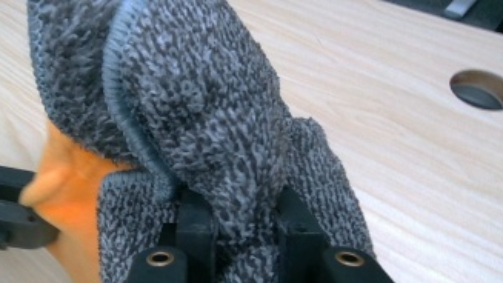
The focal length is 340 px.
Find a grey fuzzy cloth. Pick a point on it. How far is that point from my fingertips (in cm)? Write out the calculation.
Where the fingertips would meet: at (233, 203), depth: about 11.2 cm
Grey fuzzy cloth: at (156, 79), depth: about 7.3 cm
Forward = object depth - fingertip depth = 7.3 - 11.2 = -3.9 cm
Right of the fingertips: about -2.0 cm
Down from the fingertips: about -2.9 cm
Distance = sqrt(forward^2 + right^2 + down^2) = sqrt((-3.9)^2 + (-2.0)^2 + (-2.9)^2) = 5.3 cm
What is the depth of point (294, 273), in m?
0.08
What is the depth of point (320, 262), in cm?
7.2
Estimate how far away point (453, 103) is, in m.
0.27
